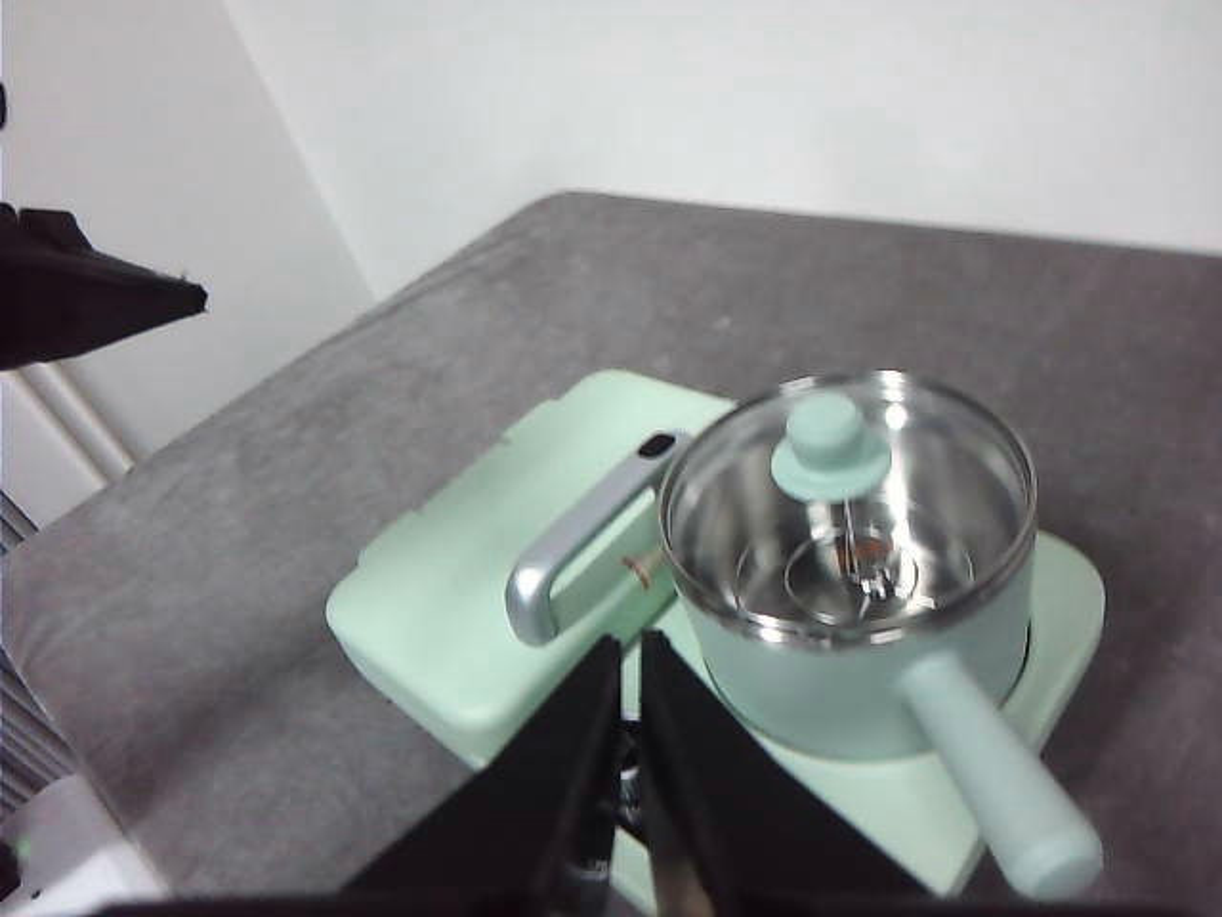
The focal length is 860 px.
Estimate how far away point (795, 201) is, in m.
0.881
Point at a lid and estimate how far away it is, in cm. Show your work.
Location: (850, 507)
Endpoints: (663, 525), (1034, 494)
Size in pixels = √((1034 - 663)² + (525 - 494)²) = 372 px
Physical size ≈ 15.3 cm
Distance from the camera = focal length · physical size / size in pixels = 860 · 15.3 / 372 = 35.4 cm
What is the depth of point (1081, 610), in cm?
39.5
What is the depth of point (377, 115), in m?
1.269
